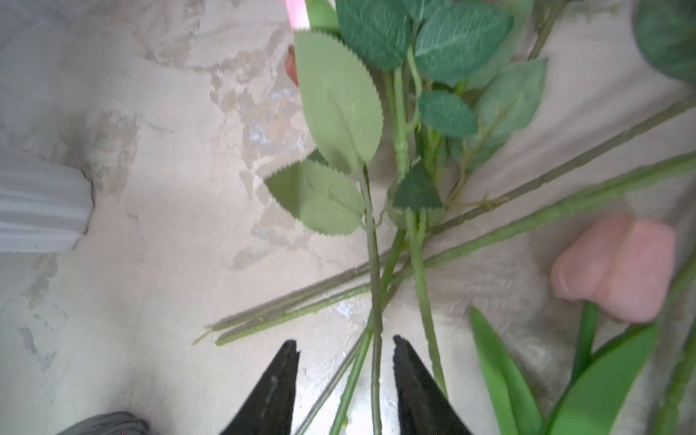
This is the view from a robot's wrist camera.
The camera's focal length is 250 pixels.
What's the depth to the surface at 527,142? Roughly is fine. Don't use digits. Fourteen centimetres
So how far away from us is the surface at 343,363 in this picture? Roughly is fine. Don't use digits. Sixteen centimetres
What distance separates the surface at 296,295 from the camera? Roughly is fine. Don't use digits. Seventeen centimetres
